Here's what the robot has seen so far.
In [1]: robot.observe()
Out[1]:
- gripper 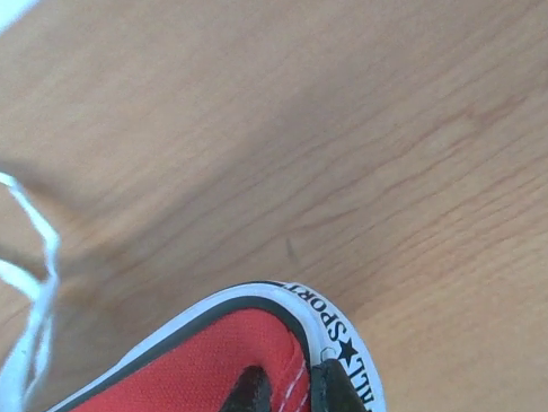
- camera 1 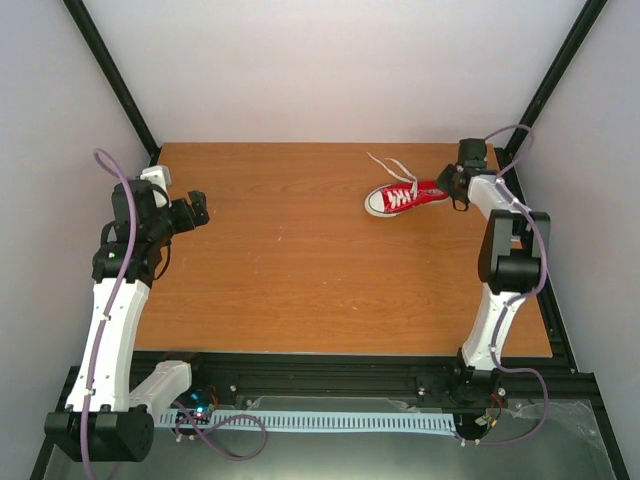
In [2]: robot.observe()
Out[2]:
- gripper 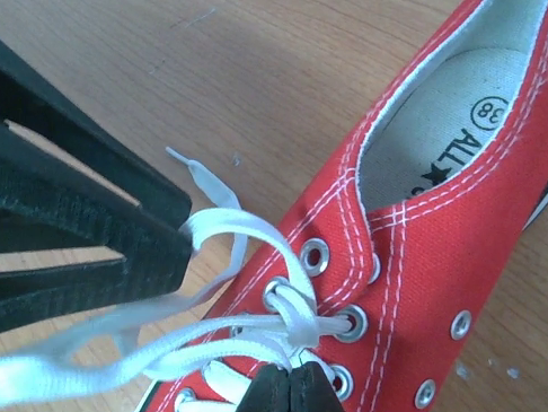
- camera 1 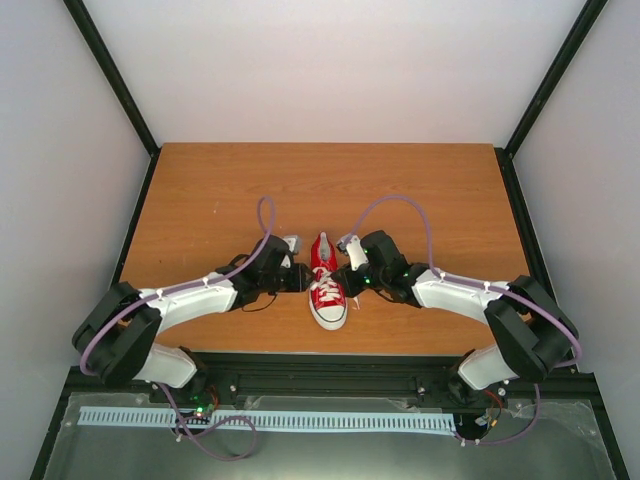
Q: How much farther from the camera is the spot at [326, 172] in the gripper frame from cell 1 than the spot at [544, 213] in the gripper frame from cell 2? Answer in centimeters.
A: 3.3 centimetres
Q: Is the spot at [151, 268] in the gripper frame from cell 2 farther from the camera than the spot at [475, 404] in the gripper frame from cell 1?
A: no
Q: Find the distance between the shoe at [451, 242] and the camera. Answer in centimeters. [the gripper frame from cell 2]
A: about 10.8 centimetres
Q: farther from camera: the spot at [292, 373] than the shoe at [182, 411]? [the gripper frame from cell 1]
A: no
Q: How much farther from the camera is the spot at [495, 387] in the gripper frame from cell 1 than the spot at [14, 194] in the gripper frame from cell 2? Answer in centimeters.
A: 6.1 centimetres
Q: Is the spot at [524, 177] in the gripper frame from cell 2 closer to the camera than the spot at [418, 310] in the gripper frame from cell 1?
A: yes
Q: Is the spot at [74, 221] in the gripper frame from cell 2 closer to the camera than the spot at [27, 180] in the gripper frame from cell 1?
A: yes
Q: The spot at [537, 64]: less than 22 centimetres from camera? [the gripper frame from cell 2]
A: yes
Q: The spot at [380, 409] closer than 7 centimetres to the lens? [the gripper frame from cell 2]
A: no
